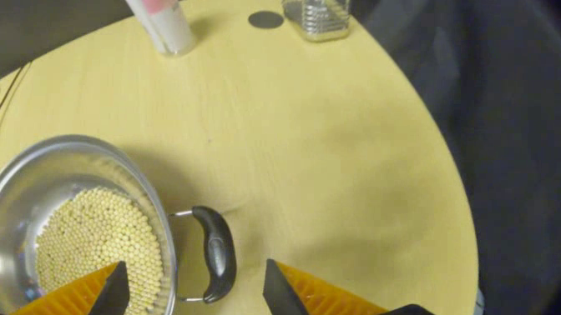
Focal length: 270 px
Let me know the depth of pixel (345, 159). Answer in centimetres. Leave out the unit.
27.6
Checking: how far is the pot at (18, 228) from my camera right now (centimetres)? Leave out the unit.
20.8
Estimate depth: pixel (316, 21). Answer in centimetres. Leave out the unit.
31.6
